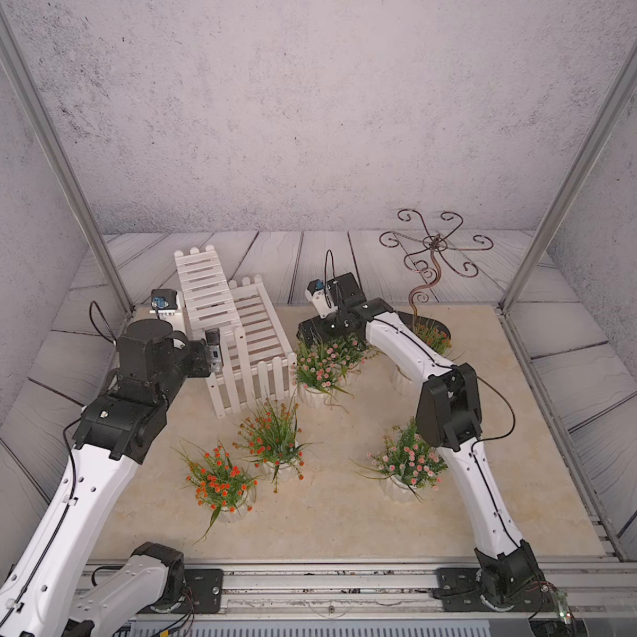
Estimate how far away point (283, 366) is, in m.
0.922
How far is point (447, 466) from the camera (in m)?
0.679
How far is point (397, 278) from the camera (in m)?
1.201
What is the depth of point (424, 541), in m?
0.810
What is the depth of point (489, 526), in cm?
65.3
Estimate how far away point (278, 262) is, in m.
1.157
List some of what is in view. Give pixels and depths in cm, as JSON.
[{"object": "orange flower potted plant", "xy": [218, 487], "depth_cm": 72.2}, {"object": "bronze wire scroll stand", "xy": [433, 244], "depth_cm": 92.5}]
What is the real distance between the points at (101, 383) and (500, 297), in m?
1.211
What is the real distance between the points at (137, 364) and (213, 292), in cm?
42.1
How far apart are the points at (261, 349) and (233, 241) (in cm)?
33.2
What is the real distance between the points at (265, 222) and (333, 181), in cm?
20.6
